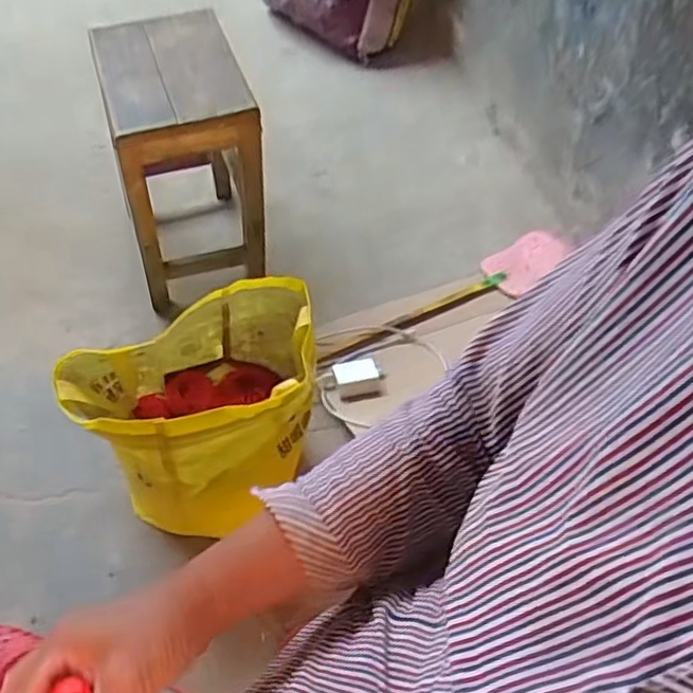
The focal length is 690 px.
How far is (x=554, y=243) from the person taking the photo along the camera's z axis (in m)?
1.153

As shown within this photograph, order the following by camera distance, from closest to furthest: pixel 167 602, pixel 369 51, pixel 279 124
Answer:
1. pixel 167 602
2. pixel 279 124
3. pixel 369 51

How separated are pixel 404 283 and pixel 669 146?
0.366 metres

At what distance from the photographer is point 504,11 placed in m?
1.264

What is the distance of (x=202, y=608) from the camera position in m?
0.367

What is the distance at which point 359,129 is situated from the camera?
133.3cm

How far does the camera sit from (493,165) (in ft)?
4.189

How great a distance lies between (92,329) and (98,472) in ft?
0.834

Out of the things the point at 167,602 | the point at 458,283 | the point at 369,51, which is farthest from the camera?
the point at 369,51

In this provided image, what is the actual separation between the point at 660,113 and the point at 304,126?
56.9 cm

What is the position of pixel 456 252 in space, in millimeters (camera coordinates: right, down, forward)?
(164, -137, 1182)

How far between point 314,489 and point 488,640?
0.420 feet

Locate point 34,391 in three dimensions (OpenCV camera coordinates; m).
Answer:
(-0.459, 0.064, 0.956)

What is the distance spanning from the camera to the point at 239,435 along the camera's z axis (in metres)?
0.700

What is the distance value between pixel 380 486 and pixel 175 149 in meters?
0.628

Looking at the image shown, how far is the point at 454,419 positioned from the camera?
1.346ft

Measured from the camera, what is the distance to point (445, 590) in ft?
1.300

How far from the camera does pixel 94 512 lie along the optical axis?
843 mm

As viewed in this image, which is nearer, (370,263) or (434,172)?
(370,263)

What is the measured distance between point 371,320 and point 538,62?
1.512 ft

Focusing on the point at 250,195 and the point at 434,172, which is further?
the point at 434,172

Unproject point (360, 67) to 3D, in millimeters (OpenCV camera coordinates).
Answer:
(9, -502, 1422)

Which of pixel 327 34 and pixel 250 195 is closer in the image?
pixel 250 195
